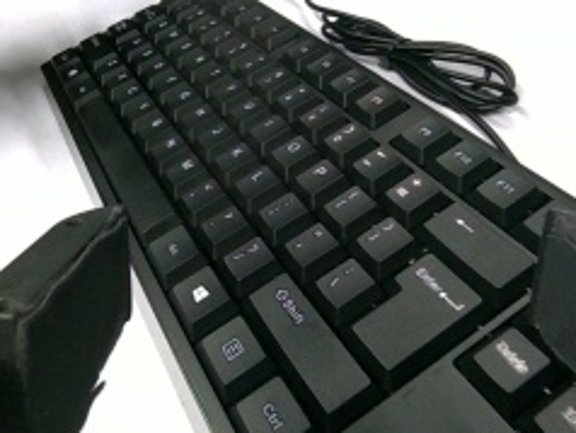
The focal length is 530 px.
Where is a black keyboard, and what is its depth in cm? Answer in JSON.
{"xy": [337, 223], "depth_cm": 17.5}
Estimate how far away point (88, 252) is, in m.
0.076
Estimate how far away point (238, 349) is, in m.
0.153
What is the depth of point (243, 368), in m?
0.148
